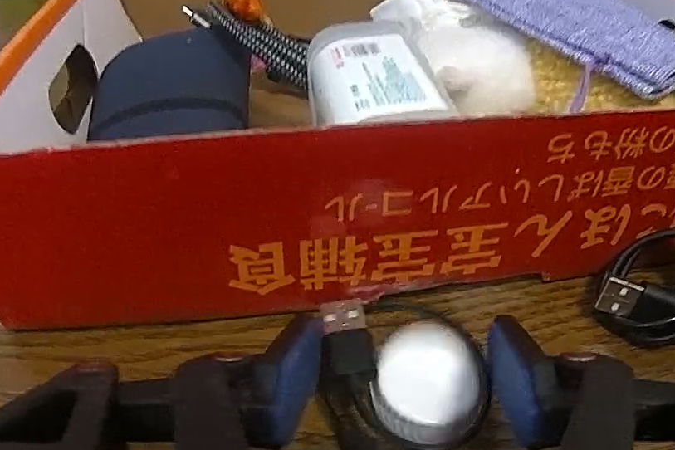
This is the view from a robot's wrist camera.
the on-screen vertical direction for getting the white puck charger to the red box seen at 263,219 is up
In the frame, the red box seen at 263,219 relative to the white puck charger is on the left.
